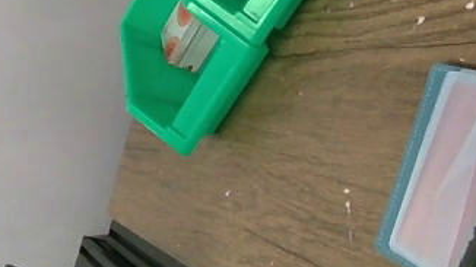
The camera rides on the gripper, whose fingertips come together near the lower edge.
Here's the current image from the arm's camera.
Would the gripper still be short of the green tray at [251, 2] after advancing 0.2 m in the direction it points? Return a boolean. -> true
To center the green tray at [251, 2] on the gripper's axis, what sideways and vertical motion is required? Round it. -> 4 cm right, 7 cm down
